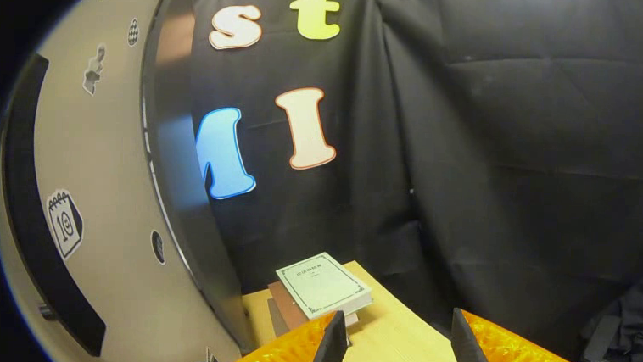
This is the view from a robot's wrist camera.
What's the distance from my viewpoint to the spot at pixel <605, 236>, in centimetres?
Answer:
37.8 cm
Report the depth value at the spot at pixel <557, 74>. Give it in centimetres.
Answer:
43.3 cm
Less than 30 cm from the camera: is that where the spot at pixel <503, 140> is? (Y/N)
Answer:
N
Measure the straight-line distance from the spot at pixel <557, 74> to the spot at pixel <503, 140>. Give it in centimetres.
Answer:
26.4 cm
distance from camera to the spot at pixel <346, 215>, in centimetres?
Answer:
94.6 cm
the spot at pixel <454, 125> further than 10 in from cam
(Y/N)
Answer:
Y
